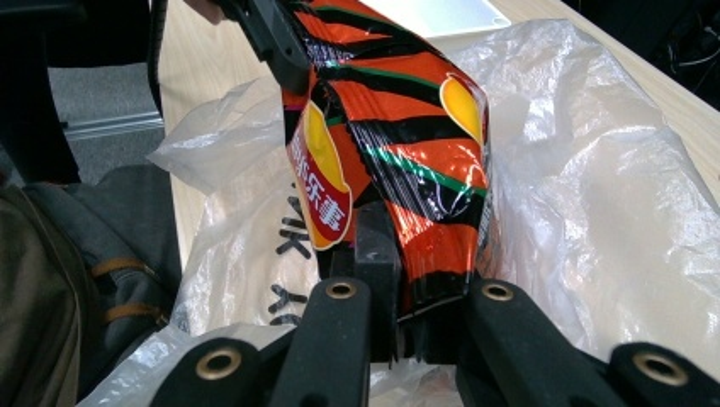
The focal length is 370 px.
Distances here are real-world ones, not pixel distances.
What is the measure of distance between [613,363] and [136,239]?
0.422 m

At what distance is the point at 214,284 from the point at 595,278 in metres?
0.282

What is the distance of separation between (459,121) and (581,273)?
24.5cm

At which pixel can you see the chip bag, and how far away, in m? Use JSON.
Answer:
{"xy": [399, 128], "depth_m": 0.092}

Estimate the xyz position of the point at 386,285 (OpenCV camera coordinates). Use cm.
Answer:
(0.6, 1.8, 7.9)

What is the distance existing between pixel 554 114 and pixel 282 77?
0.801 ft

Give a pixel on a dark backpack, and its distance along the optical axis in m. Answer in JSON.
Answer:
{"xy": [50, 280], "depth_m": 0.290}

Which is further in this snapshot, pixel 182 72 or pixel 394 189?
pixel 182 72

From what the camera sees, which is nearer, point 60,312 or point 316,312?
point 316,312

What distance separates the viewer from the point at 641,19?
3.777 feet

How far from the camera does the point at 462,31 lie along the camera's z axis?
36.0 centimetres

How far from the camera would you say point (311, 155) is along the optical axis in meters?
0.124

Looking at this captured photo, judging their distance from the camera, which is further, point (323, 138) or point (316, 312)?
point (323, 138)

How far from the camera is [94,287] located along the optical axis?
33.5 centimetres

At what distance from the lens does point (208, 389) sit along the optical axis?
5.3 cm

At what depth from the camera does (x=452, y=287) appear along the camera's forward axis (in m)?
0.079

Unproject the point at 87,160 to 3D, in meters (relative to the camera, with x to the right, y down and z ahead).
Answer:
(-0.828, -0.132, 1.114)

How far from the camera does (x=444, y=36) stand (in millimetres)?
352

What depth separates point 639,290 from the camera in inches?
10.62
